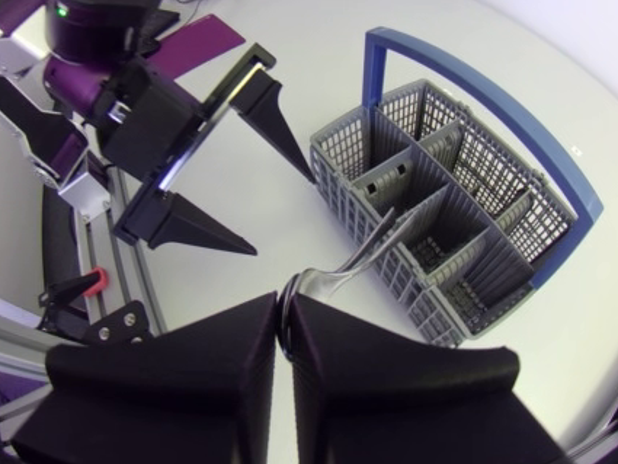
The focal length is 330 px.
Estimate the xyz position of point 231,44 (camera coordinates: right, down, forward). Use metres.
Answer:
(-0.159, -0.397, 0.606)

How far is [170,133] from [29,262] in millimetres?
1712

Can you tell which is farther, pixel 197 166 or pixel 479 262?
pixel 197 166

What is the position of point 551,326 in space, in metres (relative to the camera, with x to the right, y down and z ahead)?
(0.272, 0.109, 0.285)

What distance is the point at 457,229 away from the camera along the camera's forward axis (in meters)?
0.28

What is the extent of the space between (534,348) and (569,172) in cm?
23.6

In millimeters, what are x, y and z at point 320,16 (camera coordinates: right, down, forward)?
(32, -469, 613)

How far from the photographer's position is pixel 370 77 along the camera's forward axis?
0.26 m

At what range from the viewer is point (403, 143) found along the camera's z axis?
11.39 inches

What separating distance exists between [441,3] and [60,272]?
180.2cm

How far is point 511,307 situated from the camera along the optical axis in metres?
0.21

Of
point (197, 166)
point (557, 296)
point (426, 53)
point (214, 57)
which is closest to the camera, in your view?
point (426, 53)

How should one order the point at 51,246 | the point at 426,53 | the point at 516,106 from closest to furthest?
the point at 516,106 → the point at 426,53 → the point at 51,246

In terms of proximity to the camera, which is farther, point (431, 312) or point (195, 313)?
point (195, 313)

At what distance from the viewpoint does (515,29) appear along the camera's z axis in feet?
1.72

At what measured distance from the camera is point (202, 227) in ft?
0.71

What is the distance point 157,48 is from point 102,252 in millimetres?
568

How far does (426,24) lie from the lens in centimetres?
55.4

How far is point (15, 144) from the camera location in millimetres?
1357

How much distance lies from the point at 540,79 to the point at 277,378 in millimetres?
635

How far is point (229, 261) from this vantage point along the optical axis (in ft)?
1.25

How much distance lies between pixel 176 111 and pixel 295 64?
1.543 ft

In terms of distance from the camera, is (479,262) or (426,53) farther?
(479,262)
